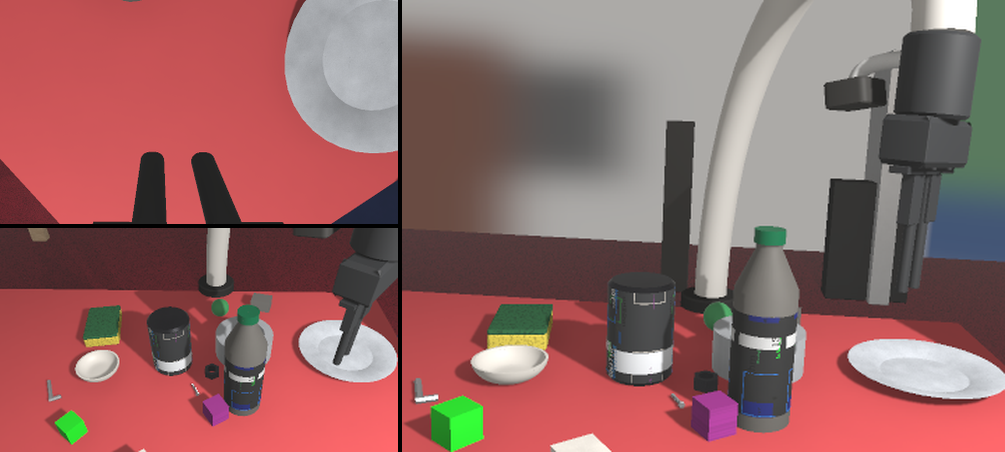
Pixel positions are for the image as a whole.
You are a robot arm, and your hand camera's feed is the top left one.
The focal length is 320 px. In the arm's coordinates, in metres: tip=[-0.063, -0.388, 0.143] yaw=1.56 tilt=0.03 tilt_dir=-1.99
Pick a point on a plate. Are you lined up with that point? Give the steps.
Plate: at (358, 55)
Where the gripper would land: (173, 99)
Error right in the image ≈ 0.167 m
Error up in the image ≈ 0.044 m
Image right, in the arm's axes = (cos(yaw), sin(yaw)) = (cos(1.56), sin(1.56)) = (0.011, 1.000)
Image up, in the arm's axes = (-sin(yaw), cos(yaw)) = (-1.000, 0.011)
Move = error right × image right + error up × image up = 0.167 × (0.011, 1.000) + 0.044 × (-1.000, 0.011) = (-0.042, 0.167) m
Goal = tip + move = (-0.063, -0.388) + (-0.042, 0.167) = (-0.105, -0.221) m
Distance to move = √((-0.042)² + 0.167²) = 0.172 m
Lined up (within 0.02 m)? 0.172 ≥ 0.02, so no
